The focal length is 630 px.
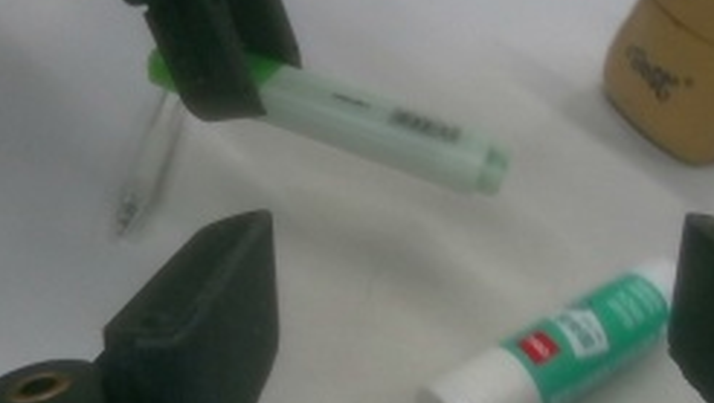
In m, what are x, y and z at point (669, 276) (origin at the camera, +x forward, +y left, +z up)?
(0.196, -0.102, -0.025)

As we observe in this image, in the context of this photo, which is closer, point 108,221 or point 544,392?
point 544,392

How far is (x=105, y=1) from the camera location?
1.148ft

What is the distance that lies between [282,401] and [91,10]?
0.249 metres

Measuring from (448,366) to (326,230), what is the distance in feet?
0.232

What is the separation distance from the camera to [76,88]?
29.5cm

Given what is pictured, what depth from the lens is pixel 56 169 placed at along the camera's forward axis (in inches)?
10.12

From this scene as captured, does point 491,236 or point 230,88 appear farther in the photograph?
point 491,236

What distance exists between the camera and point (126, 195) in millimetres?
238

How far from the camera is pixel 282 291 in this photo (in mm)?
218

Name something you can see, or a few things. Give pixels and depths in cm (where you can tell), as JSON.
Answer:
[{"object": "glue stick", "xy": [558, 346], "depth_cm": 17.5}, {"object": "thin clear pen", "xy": [146, 172]}]

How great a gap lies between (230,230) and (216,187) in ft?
0.538

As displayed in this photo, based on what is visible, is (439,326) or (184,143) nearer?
(439,326)

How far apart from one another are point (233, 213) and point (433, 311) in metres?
0.085

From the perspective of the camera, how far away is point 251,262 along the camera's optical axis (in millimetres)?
87

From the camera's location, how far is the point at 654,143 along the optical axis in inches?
11.20

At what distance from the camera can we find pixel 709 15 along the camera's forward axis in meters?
0.234

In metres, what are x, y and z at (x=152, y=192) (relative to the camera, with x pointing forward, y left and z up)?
(0.246, 0.076, 0.003)
